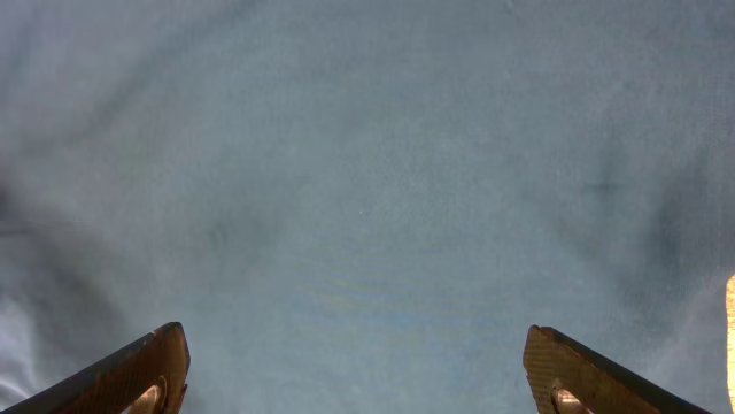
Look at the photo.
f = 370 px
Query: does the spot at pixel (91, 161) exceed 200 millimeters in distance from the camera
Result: Yes
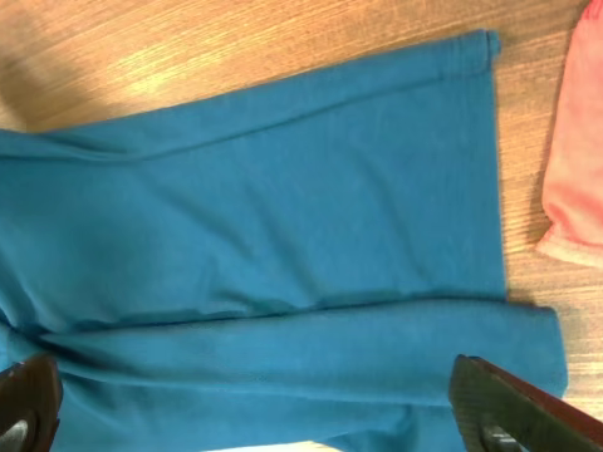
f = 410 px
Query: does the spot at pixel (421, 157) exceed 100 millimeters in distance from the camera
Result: Yes
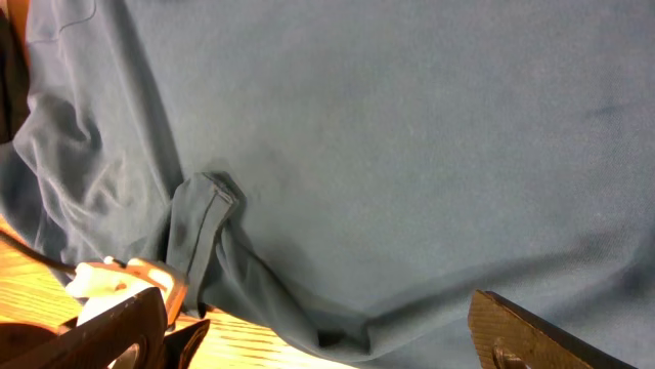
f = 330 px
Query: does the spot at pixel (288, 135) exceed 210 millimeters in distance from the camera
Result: Yes
